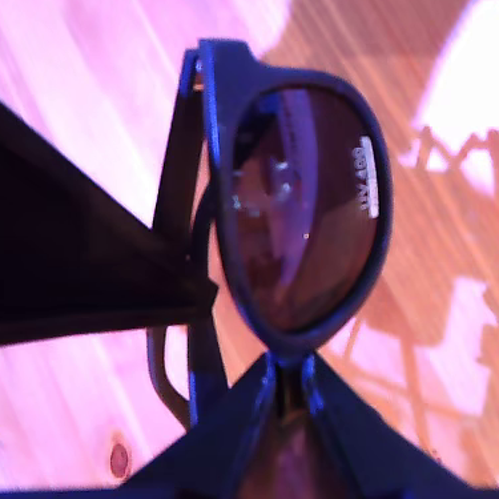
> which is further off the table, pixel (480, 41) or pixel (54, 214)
pixel (54, 214)
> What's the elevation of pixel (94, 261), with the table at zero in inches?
approximately 5.1 inches
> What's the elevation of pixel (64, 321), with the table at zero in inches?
approximately 5.4 inches
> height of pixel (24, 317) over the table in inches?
approximately 5.8 inches
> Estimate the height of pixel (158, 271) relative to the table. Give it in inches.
approximately 4.5 inches
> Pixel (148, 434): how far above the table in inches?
approximately 0.0 inches
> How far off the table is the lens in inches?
approximately 8.4 inches
